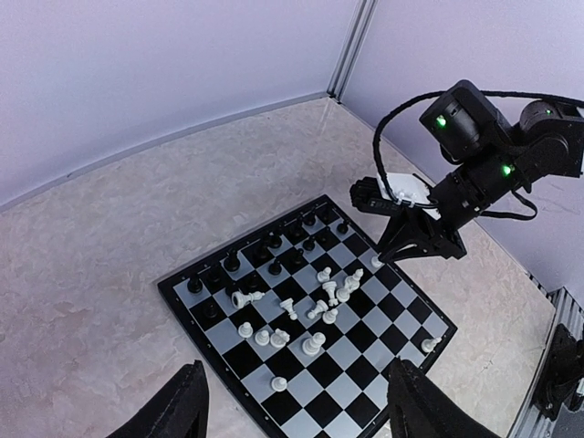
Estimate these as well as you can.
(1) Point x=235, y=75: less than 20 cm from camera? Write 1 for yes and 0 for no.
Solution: 0
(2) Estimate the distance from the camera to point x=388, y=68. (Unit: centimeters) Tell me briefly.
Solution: 66.4 cm.
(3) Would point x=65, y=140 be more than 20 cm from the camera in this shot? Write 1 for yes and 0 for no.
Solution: 1
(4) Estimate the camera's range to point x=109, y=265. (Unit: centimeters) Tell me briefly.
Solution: Roughly 35.5 cm.
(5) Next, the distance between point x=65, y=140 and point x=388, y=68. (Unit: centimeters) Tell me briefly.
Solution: roughly 66.8 cm
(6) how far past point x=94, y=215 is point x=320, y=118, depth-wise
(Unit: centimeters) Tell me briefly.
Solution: Roughly 27.3 cm farther from the camera.
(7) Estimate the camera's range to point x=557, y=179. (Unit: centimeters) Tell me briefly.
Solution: About 47.7 cm from the camera.
